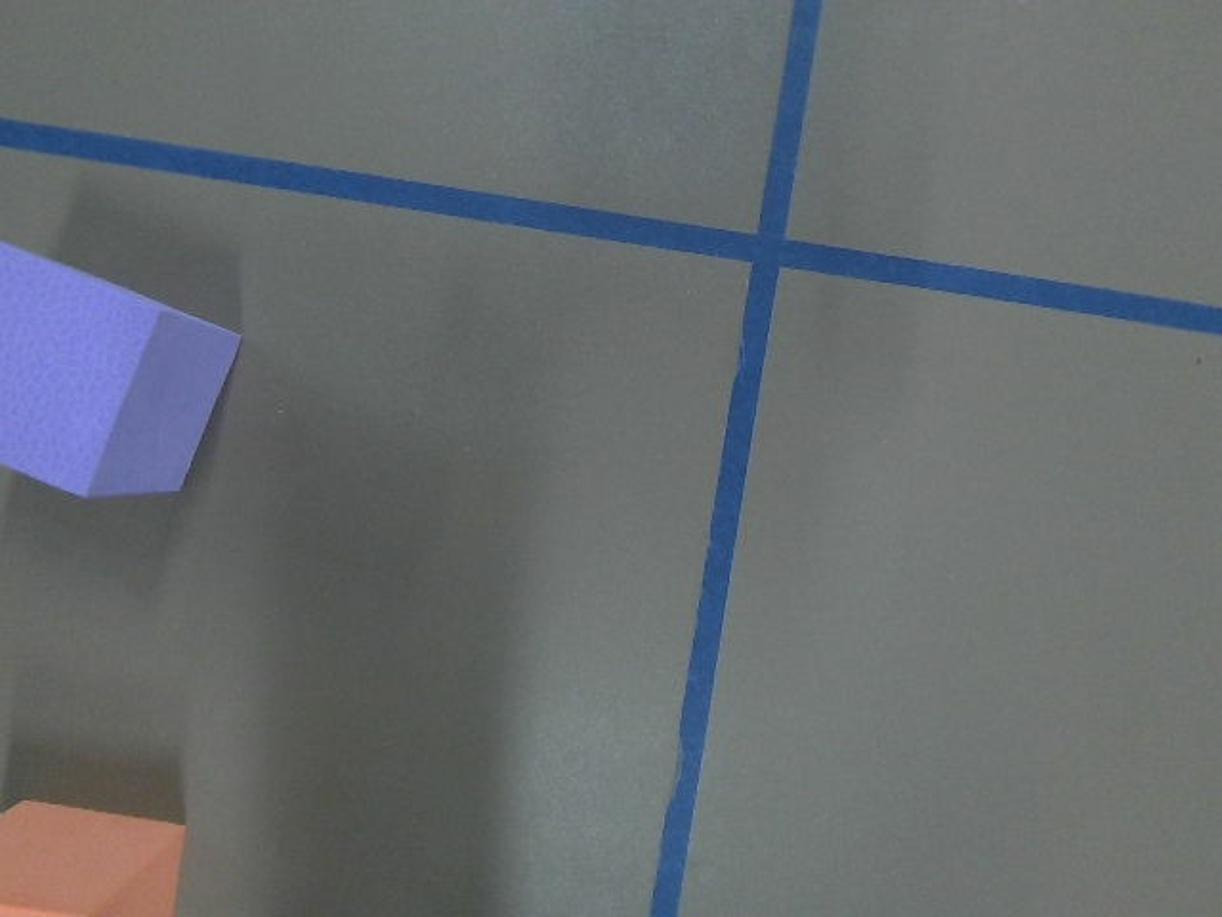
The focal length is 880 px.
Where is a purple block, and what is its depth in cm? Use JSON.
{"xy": [98, 402], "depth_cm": 26.1}
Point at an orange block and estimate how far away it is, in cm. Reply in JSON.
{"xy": [86, 864], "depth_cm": 28.8}
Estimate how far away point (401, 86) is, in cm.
32.1
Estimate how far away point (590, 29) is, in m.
0.322
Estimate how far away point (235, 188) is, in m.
0.321
